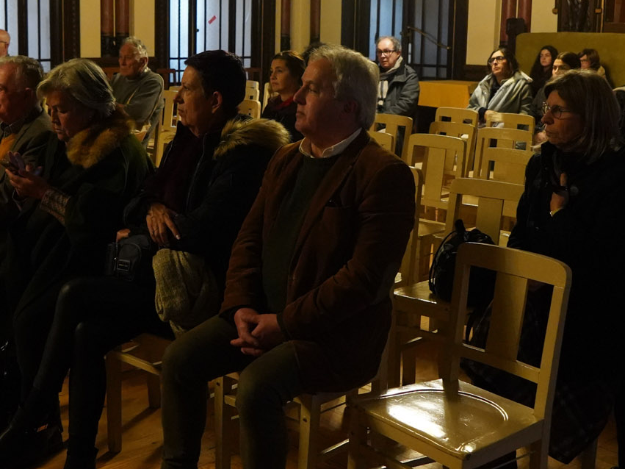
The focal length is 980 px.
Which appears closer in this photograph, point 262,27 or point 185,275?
point 185,275

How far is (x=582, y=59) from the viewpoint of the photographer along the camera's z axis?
7.76 metres

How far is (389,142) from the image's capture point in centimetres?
450

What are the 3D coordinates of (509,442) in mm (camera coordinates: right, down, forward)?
(463, 490, 2395)

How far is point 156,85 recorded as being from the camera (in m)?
6.73

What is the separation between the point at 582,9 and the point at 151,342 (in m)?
8.31

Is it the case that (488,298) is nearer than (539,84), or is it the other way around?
(488,298)

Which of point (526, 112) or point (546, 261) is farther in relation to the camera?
point (526, 112)

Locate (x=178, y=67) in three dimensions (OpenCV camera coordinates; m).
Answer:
(-1.64, -2.03, 11.77)

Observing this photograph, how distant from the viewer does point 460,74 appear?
1136cm

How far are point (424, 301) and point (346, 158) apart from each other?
89 cm

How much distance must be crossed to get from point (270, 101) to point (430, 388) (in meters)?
2.54

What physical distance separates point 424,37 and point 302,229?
9597 millimetres

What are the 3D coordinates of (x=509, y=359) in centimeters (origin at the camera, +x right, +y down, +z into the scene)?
(50, 32, 257)

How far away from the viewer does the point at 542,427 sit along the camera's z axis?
2.49 m

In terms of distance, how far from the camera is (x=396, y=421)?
2429mm

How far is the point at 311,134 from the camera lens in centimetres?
256

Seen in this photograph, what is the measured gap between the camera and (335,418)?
3.56 meters

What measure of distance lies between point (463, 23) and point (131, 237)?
8870 millimetres

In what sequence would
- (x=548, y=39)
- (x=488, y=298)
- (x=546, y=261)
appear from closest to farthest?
(x=546, y=261)
(x=488, y=298)
(x=548, y=39)

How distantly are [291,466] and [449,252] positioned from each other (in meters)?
0.87

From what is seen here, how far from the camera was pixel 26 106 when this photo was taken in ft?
12.0

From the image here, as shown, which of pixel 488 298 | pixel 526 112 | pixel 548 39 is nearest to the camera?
pixel 488 298
